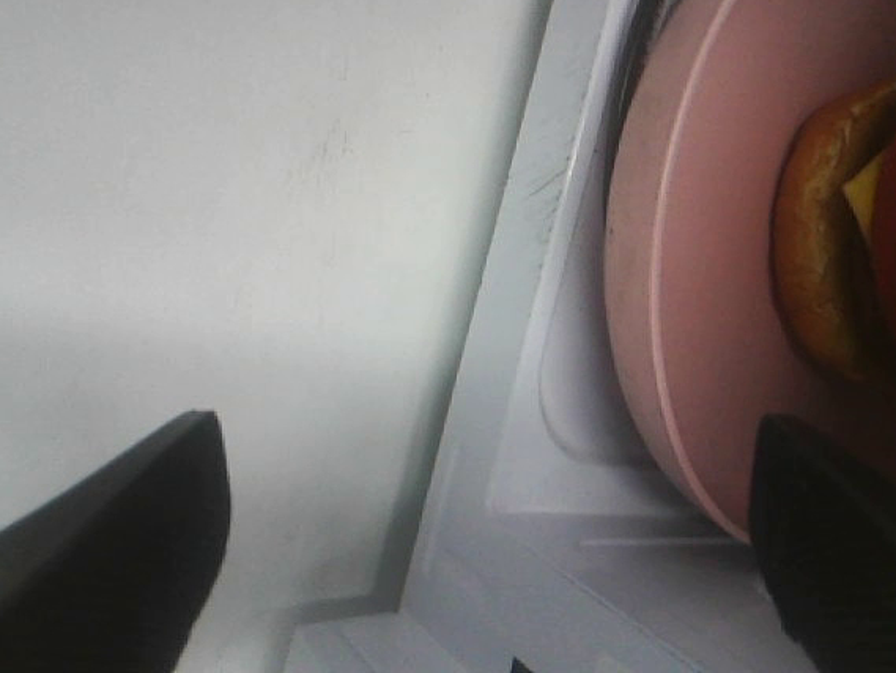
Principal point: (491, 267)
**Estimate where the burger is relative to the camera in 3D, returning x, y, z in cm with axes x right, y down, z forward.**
(11.2, -1.8, 22.5)

